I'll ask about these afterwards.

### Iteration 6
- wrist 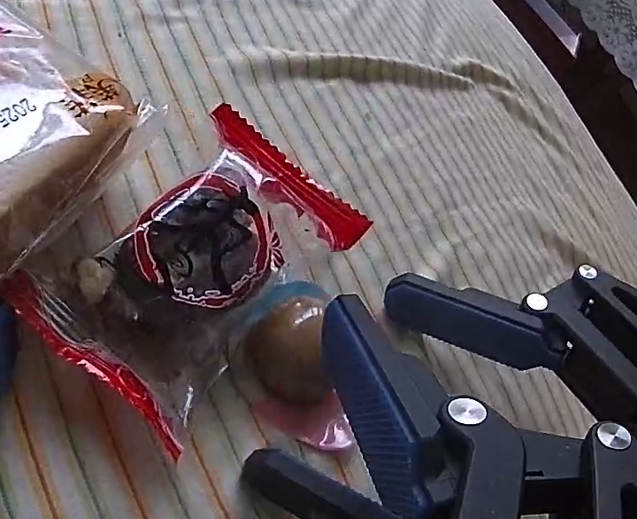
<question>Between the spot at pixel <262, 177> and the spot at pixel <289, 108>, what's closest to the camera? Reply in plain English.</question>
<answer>Pretty sure it's the spot at pixel <262, 177>.</answer>
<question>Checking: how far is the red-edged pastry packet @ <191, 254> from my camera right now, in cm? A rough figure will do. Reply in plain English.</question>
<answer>The depth is 12 cm.</answer>

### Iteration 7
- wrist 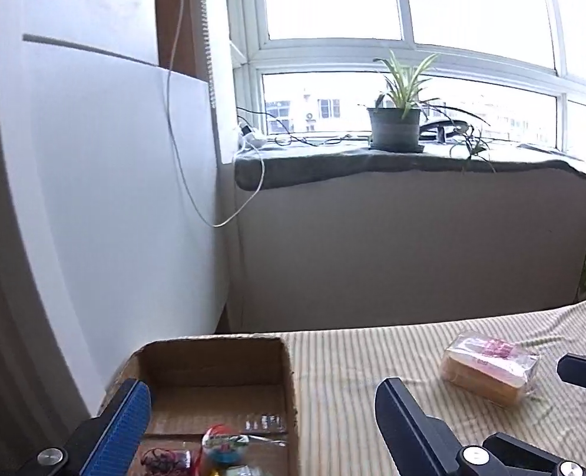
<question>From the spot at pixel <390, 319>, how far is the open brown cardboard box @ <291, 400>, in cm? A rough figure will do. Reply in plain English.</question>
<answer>approx 69 cm</answer>
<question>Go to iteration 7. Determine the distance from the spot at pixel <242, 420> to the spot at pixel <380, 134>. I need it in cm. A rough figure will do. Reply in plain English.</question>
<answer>About 77 cm apart.</answer>
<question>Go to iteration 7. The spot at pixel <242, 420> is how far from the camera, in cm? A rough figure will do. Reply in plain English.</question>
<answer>Estimated at 32 cm.</answer>
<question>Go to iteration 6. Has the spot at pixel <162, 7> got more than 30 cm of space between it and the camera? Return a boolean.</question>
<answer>false</answer>
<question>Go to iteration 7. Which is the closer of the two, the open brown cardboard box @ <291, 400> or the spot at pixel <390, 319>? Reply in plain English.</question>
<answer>The nearer one is the open brown cardboard box @ <291, 400>.</answer>
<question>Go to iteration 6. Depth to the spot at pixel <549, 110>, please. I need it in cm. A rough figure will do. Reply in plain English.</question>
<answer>About 33 cm.</answer>
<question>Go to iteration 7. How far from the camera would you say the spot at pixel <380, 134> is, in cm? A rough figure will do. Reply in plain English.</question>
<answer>Roughly 89 cm.</answer>
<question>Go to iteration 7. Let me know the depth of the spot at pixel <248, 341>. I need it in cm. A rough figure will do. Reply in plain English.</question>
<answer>That's 36 cm.</answer>
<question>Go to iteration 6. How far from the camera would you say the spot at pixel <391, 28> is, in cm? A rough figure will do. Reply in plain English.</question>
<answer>Looks like 27 cm.</answer>
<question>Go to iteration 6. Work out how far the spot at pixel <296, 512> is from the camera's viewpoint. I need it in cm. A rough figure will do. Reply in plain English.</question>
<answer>That's 12 cm.</answer>
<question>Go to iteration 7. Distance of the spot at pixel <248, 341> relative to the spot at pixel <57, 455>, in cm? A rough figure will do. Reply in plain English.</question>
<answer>They're about 31 cm apart.</answer>
